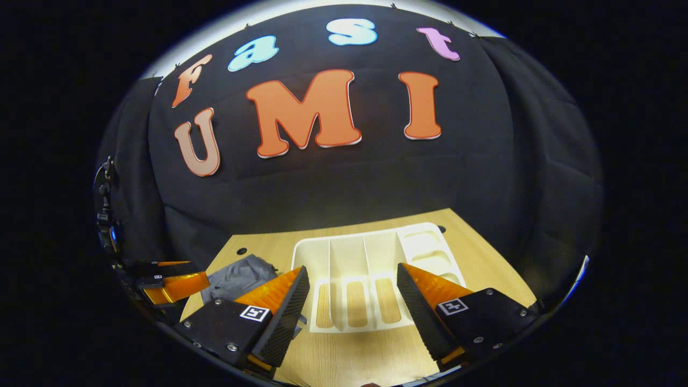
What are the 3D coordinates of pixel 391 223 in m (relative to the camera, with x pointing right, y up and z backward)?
(0.191, -0.119, -0.694)

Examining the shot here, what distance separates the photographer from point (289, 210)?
662 millimetres

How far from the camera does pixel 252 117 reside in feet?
1.48

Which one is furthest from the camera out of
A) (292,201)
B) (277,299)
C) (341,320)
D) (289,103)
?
(292,201)

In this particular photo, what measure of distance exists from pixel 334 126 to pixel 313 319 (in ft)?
2.08

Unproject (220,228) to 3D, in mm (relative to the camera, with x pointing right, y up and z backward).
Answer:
(-634, -172, -694)

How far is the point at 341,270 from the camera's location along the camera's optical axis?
441 mm

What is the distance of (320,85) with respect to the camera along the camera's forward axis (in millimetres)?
427

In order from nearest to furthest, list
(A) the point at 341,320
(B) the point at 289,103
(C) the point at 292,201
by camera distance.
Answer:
(A) the point at 341,320 → (B) the point at 289,103 → (C) the point at 292,201

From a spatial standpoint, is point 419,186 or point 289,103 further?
point 419,186

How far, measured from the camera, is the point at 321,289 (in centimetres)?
42.3

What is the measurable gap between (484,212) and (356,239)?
82.3 centimetres

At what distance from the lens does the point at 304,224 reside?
0.70m

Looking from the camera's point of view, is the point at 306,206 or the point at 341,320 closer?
the point at 341,320

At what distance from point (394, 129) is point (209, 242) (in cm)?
109.0

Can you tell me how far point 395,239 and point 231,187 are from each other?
63.6cm

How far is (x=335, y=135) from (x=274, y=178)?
0.28 metres

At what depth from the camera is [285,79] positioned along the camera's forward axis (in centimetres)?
40.2

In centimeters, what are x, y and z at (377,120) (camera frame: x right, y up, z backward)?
(10.6, 28.8, -50.1)

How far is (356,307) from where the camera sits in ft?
1.17

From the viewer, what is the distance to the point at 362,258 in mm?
426

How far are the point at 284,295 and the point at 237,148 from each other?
59.5 cm

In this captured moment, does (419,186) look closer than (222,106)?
No
